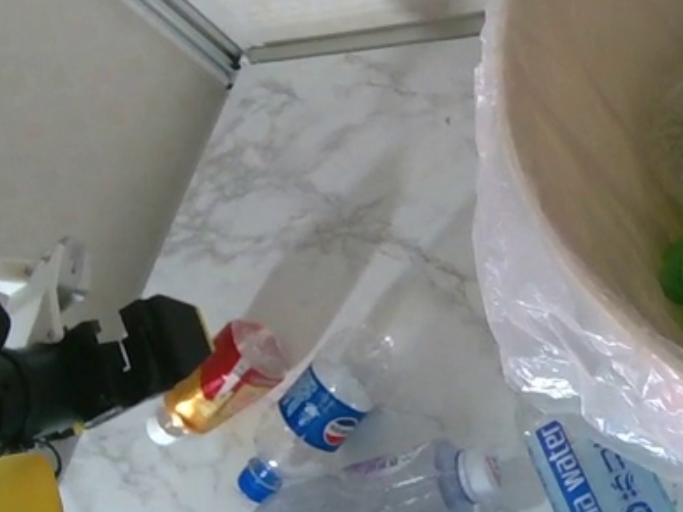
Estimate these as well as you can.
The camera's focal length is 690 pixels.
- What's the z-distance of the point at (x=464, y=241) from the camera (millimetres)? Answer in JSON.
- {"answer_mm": 545}
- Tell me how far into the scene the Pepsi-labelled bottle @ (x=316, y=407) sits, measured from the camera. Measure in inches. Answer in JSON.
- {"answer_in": 19.6}
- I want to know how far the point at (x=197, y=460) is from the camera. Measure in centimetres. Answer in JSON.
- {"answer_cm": 62.4}
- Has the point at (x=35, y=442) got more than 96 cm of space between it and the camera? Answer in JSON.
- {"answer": false}
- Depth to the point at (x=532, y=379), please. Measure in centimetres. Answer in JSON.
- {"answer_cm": 17.0}
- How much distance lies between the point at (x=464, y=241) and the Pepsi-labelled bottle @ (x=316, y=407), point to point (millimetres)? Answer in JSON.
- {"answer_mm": 173}
